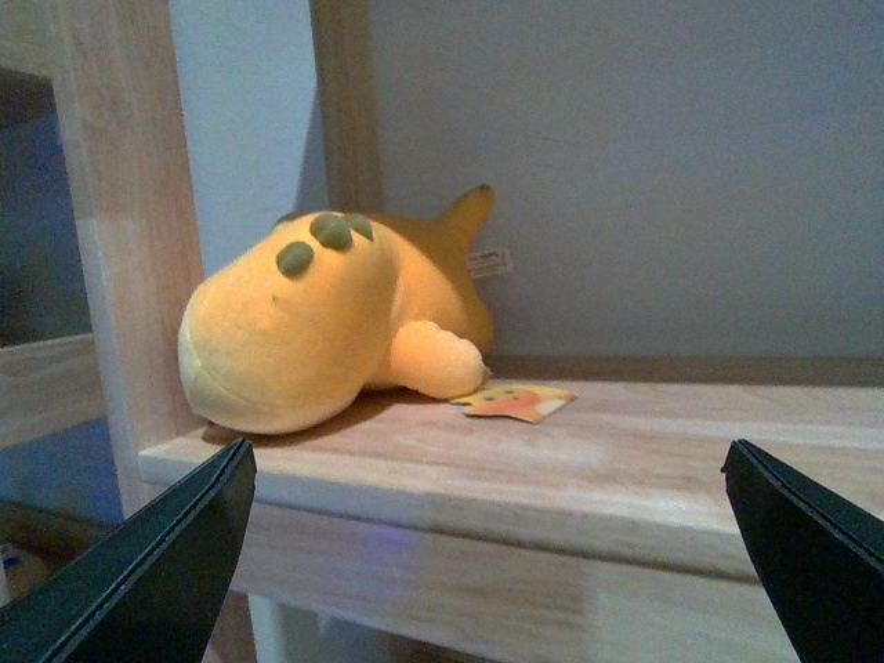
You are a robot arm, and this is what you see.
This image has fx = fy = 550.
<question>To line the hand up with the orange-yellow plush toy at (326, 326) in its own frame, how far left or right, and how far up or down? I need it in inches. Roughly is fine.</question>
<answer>3 inches left and 3 inches down</answer>
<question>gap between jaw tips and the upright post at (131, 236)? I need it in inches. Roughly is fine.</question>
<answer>11 inches</answer>
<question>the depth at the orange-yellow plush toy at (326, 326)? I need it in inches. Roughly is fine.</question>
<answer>11 inches</answer>
